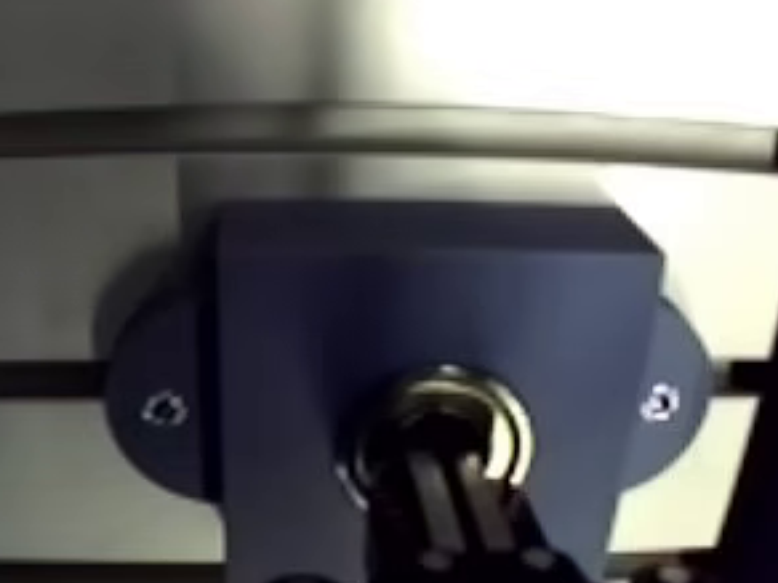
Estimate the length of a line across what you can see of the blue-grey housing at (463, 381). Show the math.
True span ~ 11.7 cm
Edge pixels: (104, 411), (710, 362)
Apparent span = sqrt((710 - 104)**2 + (411 - 362)**2) = 608 px
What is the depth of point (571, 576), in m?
0.133
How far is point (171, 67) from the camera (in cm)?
16.8
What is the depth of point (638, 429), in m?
0.192
